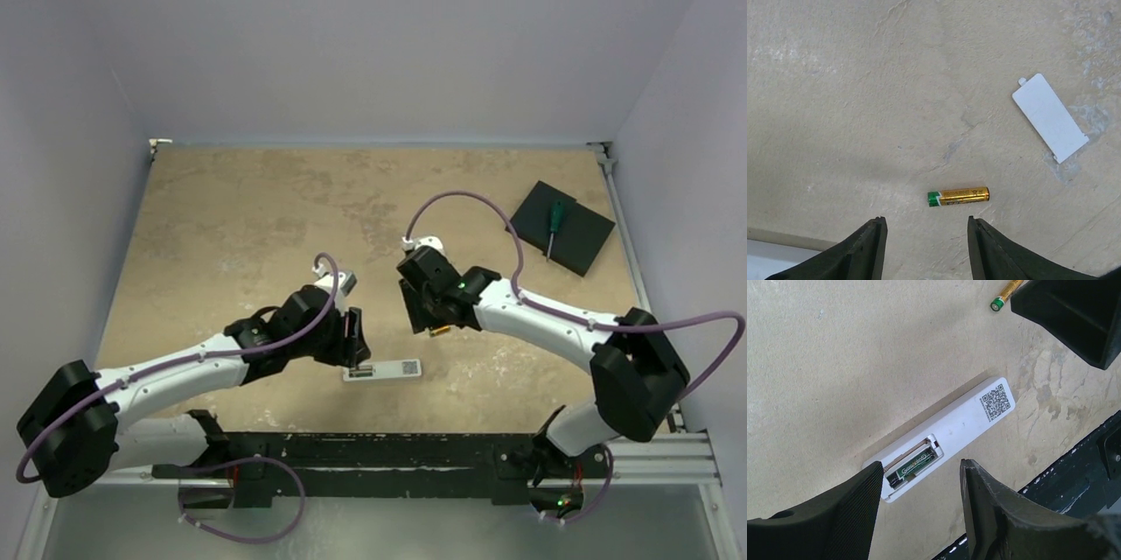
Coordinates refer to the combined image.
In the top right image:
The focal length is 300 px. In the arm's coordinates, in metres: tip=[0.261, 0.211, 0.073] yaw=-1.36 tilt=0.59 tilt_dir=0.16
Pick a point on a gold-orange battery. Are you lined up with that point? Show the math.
Gold-orange battery: at (958, 196)
Spot straight below the gripper: (924, 183)
Gap right in the picture ~ 0.023 m
Gap up in the picture ~ -0.007 m
Picture right, in the arm's axes = (cos(yaw), sin(yaw)) = (cos(-1.36), sin(-1.36)) = (0.209, -0.978)
Picture up, in the arm's axes = (-sin(yaw), cos(yaw)) = (0.978, 0.209)
Move = gap right * picture right + gap up * picture up = 0.023 * (0.209, -0.978) + (-0.007) * (0.978, 0.209) = (-0.002, -0.024) m
New position = tip + move = (0.261, 0.211) + (-0.002, -0.024) = (0.259, 0.187) m
Length of the move = sqrt((-0.002)**2 + (-0.024)**2) = 0.024 m
Lined up (within 0.02 m)? 0.024 >= 0.02, so no
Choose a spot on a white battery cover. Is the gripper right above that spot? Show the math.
White battery cover: at (1050, 118)
Spot straight below the gripper: (924, 183)
Gap right in the picture ~ 0.085 m
Gap up in the picture ~ 0.046 m
Picture right, in the arm's axes = (cos(yaw), sin(yaw)) = (cos(-1.36), sin(-1.36)) = (0.209, -0.978)
Picture up, in the arm's axes = (-sin(yaw), cos(yaw)) = (0.978, 0.209)
Move = gap right * picture right + gap up * picture up = 0.085 * (0.209, -0.978) + 0.046 * (0.978, 0.209) = (0.063, -0.074) m
New position = tip + move = (0.261, 0.211) + (0.063, -0.074) = (0.324, 0.137) m
Length of the move = sqrt(0.063**2 + (-0.074)**2) = 0.097 m
Lined up (within 0.02 m)? 0.097 >= 0.02, so no
